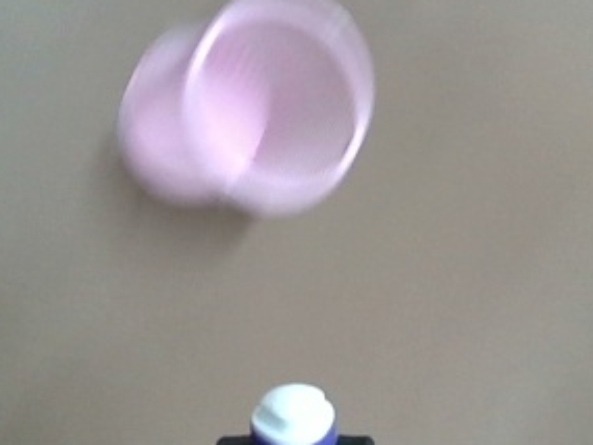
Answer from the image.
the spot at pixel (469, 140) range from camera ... 54.0 centimetres
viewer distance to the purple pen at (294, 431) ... 14.4 centimetres
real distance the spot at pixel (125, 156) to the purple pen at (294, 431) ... 30.2 centimetres
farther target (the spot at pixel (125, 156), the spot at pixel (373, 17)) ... The spot at pixel (373, 17)
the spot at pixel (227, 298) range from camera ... 45.3 centimetres
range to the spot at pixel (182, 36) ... 43.6 centimetres
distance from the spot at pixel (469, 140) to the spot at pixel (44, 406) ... 31.1 centimetres
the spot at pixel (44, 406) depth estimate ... 40.6 centimetres
